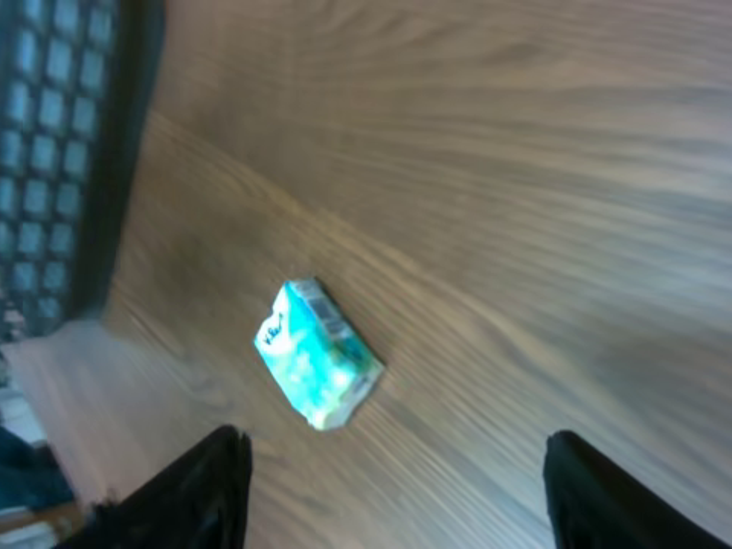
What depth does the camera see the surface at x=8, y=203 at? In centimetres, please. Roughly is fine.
41
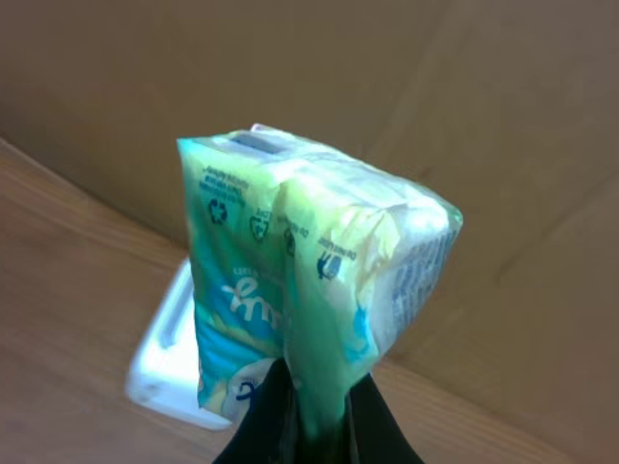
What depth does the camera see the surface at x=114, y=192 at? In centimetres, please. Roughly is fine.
50
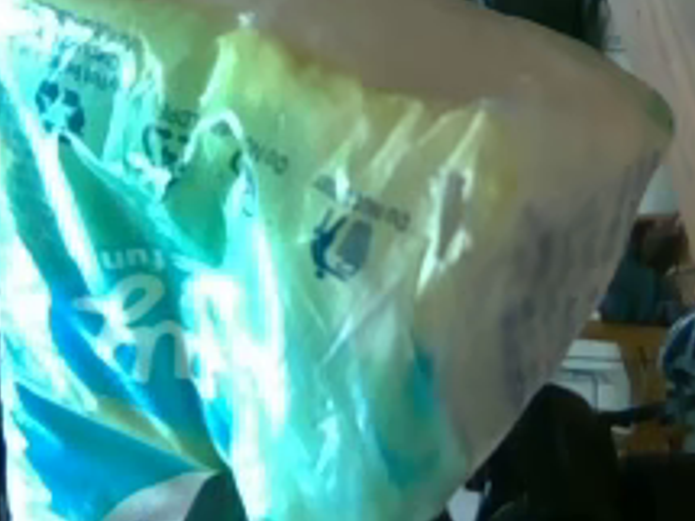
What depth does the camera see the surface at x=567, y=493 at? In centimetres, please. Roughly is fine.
47
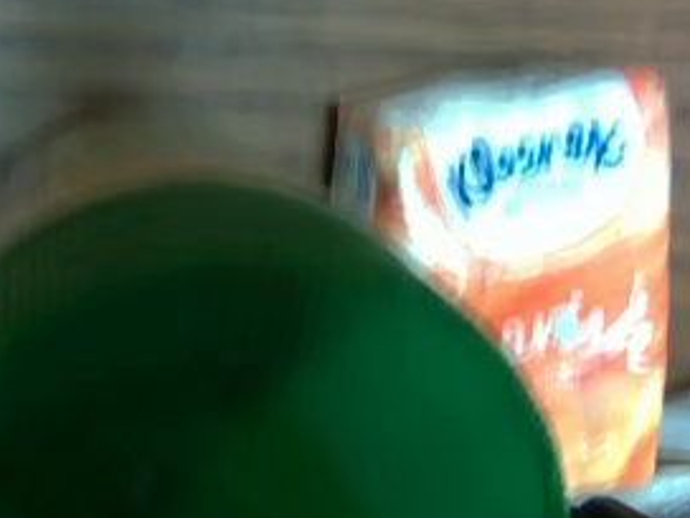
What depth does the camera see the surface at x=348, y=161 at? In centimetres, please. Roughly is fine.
15
